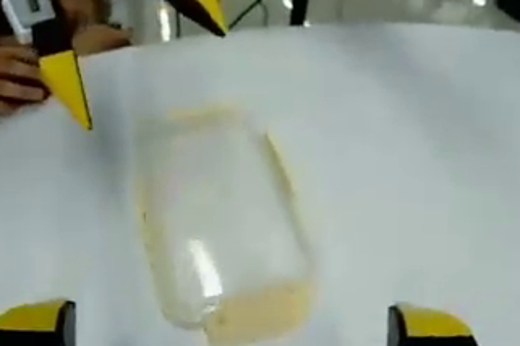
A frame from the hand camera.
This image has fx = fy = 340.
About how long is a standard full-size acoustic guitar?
A standard full-size acoustic guitar is about one metre long.
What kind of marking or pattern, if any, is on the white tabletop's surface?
None, it's plain
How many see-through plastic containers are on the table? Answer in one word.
One
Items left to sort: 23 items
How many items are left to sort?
23 items
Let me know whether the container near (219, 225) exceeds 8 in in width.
no
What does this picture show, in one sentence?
A clear, rounded rectangular plastic container sits on a white surface, with yellow-and-black gripper tips around the edges and part of a hand at the upper left.
